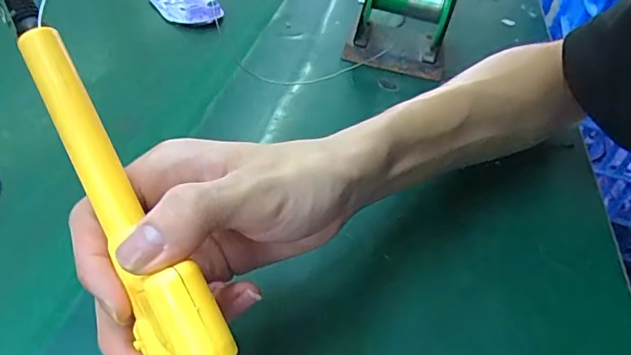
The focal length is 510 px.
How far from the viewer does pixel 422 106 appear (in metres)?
0.295

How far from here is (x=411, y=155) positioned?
279mm

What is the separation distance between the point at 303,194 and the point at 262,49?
0.314 m

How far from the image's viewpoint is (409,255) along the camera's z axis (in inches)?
12.76

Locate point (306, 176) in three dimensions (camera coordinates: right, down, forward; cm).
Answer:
(-0.4, -0.1, 20.6)

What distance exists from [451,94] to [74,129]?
0.214 m

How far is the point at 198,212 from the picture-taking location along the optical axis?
17.0cm

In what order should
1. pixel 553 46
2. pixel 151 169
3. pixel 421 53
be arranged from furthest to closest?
pixel 421 53, pixel 553 46, pixel 151 169

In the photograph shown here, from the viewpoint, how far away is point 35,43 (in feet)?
0.612

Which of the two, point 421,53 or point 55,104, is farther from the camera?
point 421,53

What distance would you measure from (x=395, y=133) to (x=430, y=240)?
4.15 inches

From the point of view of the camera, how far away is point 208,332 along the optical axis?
16.7 centimetres

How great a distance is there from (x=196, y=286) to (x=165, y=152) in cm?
6.1

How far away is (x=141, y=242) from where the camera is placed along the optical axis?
168mm

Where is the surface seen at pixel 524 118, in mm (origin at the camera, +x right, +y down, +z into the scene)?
(135, -39, 348)

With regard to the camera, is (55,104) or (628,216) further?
(628,216)

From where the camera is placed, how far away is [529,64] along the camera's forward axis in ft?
1.198

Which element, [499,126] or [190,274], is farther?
[499,126]

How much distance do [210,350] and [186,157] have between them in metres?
0.077

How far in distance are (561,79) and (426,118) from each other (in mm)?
136

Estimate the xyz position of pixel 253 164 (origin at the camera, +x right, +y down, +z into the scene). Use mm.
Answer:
(-25, -5, 201)

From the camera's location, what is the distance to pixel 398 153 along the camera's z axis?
0.269 meters

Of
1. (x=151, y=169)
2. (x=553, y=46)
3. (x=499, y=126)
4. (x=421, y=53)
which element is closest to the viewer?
(x=151, y=169)
